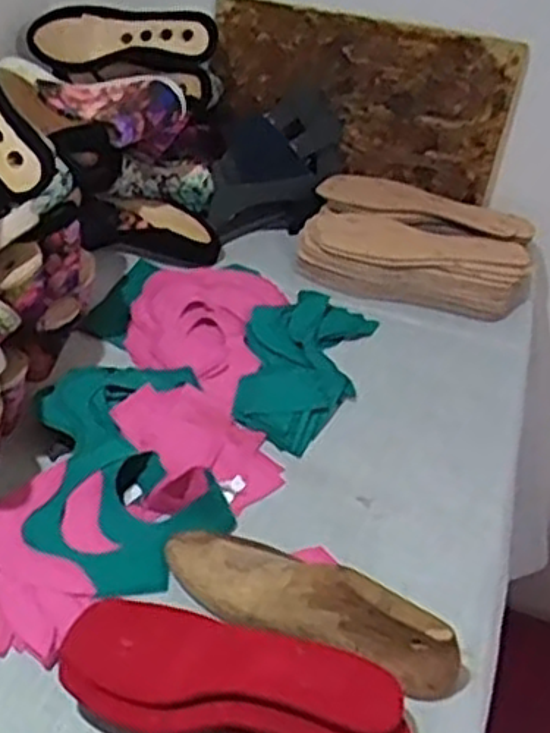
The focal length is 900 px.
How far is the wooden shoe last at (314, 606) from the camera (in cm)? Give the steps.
Edges: (165, 545), (464, 670)
True size: about 25.6 cm
Size in pixels = sqrt((464 - 165)^2 + (670 - 545)^2) = 324 px
Distance = focal length * true size / size in pixels = 900 * 25.6 / 324 = 71.1 cm
